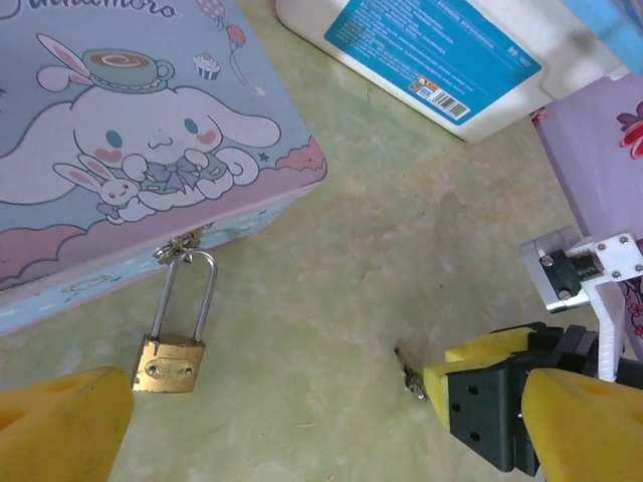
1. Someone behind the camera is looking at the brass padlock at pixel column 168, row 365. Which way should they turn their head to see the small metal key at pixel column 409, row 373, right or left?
right
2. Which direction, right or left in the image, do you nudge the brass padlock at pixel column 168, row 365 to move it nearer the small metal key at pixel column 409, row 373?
right
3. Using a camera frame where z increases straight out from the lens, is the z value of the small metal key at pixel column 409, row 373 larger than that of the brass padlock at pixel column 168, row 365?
yes
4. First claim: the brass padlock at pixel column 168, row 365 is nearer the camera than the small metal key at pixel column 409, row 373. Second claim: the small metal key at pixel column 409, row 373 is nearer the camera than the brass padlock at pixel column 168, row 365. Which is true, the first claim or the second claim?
the first claim
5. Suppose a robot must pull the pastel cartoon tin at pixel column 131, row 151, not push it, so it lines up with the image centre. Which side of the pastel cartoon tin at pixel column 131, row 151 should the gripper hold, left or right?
right
